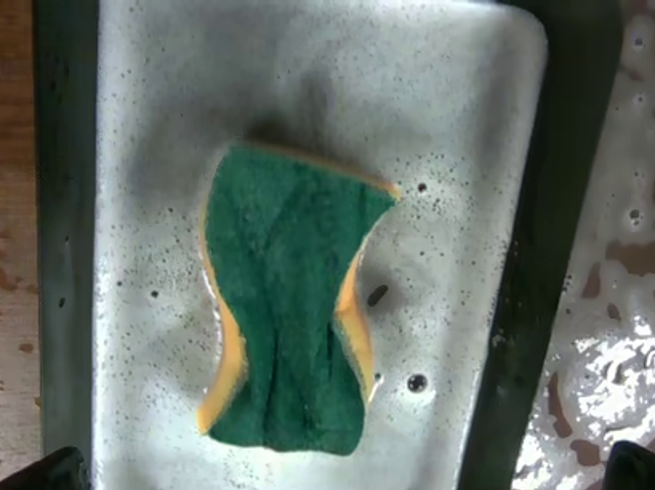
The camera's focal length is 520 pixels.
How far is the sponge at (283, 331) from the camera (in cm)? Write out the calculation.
Real size ≈ 11.1 cm
Edges: (269, 448), (305, 158)
Size in pixels = √((305 − 269)² + (448 − 158)²) = 292 px
Depth = focal length × real size ÷ size in pixels = 520 × 11.1 ÷ 292 = 19.8 cm
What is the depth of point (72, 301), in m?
0.208
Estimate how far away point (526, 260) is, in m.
0.236
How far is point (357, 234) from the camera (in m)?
0.191
